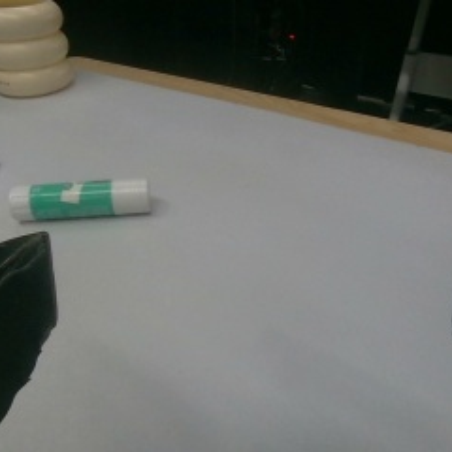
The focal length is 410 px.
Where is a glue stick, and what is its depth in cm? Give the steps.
Pixel: (100, 198)
Edges: (10, 204), (147, 195)
Span in the image = √((147 - 10)² + (204 - 195)²) = 137 px
True span ≈ 9.4 cm
Distance = focal length × true span / span in the image = 410 × 9.4 / 137 = 28.1 cm
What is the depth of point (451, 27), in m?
1.48
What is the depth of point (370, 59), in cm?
168.6
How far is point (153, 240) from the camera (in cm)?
27.7
